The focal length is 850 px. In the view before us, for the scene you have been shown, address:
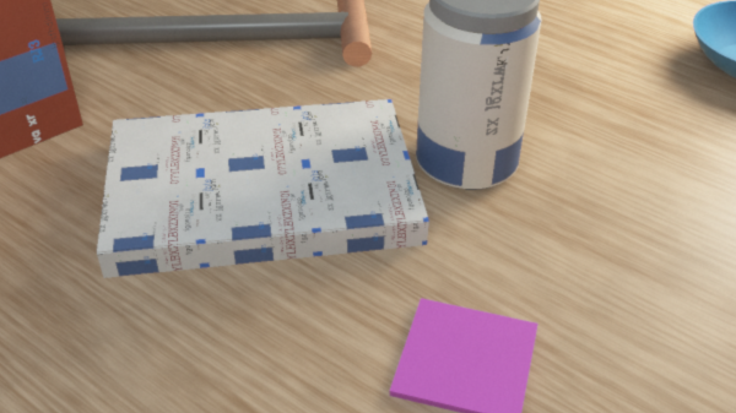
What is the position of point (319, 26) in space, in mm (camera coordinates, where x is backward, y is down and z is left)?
(-804, -171, 46)

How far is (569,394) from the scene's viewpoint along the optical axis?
1.661ft

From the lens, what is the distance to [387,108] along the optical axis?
2.272 ft

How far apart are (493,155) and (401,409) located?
8.49 inches

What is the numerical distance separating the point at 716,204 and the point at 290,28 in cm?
41.3

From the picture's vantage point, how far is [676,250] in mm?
601

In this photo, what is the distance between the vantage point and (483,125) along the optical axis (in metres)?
0.60

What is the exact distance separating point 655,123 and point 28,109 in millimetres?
515

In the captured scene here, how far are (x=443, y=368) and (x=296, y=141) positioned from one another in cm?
23.0

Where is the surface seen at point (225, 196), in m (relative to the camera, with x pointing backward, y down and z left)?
(-0.607, -0.007, 0.102)

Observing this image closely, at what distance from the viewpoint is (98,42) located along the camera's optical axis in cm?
79.8

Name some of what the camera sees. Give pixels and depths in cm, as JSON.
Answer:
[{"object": "tile", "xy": [466, 362], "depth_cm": 51.8}, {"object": "book", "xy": [256, 188], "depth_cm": 61.4}, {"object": "jar", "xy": [476, 75], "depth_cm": 57.7}]

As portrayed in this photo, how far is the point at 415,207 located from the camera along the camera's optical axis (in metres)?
0.60

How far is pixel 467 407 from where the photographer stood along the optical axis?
19.39 inches

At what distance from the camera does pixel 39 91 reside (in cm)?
66.8
